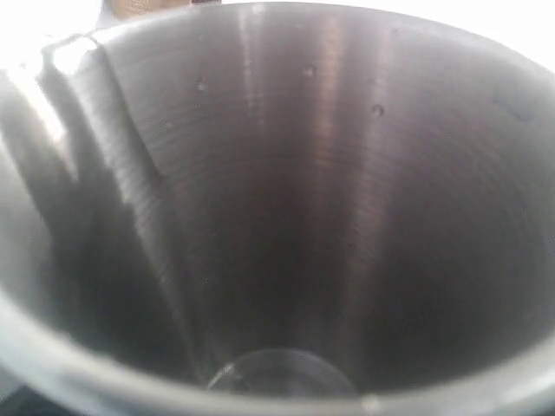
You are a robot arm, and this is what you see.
[request] Depth reading at the surface at column 110, row 13? (in m)
[reply] 0.35
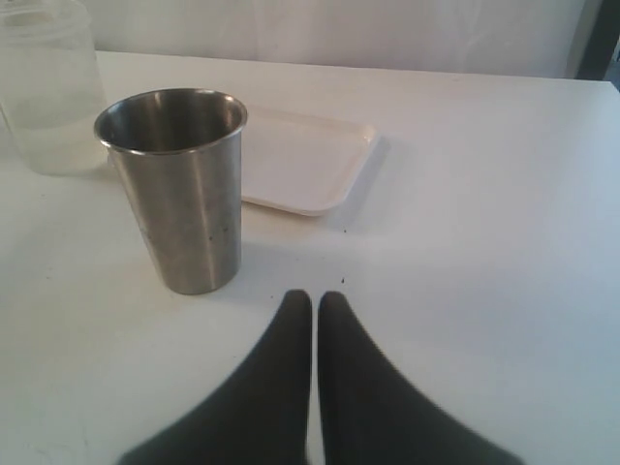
[request] Depth reading at the surface at column 441, row 104? (in m)
[reply] 0.60
